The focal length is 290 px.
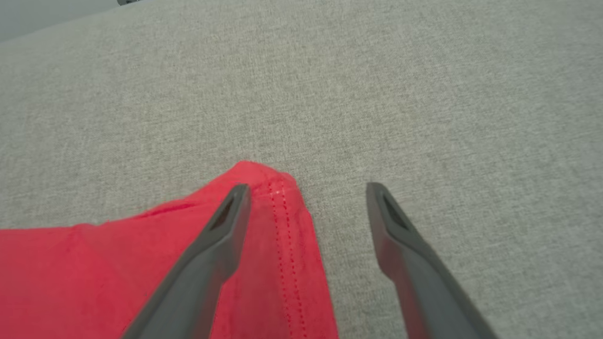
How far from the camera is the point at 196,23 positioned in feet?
0.68

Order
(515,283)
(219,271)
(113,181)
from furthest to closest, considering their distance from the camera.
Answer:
(113,181) > (515,283) > (219,271)

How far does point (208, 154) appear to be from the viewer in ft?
0.49

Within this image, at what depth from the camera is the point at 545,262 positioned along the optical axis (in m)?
0.12

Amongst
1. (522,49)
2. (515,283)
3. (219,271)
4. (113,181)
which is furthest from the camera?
(522,49)

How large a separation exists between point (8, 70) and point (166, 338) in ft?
0.90

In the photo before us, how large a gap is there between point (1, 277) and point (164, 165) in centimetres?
9.0

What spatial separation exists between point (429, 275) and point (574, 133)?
13.5 centimetres

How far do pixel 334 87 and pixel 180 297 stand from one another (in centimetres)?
13.2

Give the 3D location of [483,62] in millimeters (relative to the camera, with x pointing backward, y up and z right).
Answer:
(-165, 61, 104)

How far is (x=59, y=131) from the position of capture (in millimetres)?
168

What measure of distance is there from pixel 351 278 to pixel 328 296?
0.040 ft

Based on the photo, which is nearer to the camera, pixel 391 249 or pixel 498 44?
pixel 391 249

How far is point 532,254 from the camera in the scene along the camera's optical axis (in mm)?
119

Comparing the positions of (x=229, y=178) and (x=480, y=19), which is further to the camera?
(x=480, y=19)

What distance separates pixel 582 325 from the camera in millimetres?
107

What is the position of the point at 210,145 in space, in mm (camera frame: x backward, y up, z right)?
(-152, 12, -48)

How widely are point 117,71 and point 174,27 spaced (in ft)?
0.17

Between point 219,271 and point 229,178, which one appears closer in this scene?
point 219,271

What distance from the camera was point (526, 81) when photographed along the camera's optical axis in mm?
158

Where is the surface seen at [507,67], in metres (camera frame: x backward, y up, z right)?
(-0.163, 0.058, 0.116)

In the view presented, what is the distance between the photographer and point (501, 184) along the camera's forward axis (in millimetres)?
133

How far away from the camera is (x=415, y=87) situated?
160 mm
